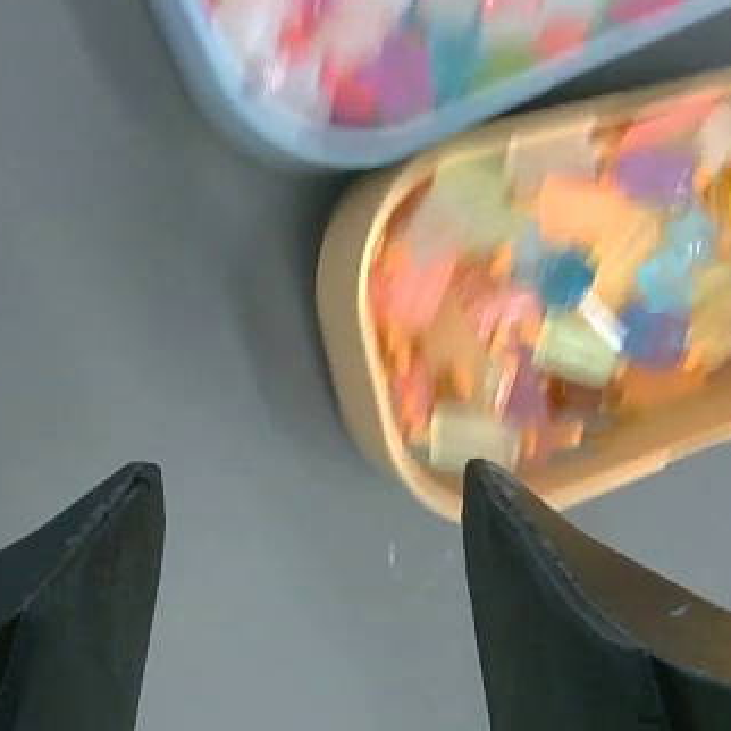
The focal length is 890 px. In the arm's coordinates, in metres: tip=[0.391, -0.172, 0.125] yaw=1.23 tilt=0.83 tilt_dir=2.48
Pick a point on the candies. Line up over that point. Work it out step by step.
Candies: pixel (568, 278)
Going straight down, the gripper lands at: (191, 405)
Offset right in the picture ≈ 0.112 m
Offset up in the picture ≈ 0.035 m
Picture right, in the arm's axes = (cos(yaw), sin(yaw)) = (cos(1.23), sin(1.23)) = (0.334, 0.942)
Picture up, in the arm's axes = (-sin(yaw), cos(yaw)) = (-0.942, 0.334)
Move = offset right · picture right + offset up · picture up = 0.112 · (0.334, 0.942) + 0.035 · (-0.942, 0.334) = (0.004, 0.117) m
Goal = tip + move = (0.391, -0.172) + (0.004, 0.117) = (0.395, -0.055) m
Length of the move = √(0.004² + 0.117²) = 0.117 m
Lined up before the move (within 0.02 m)? 0.117 ≥ 0.02, so no
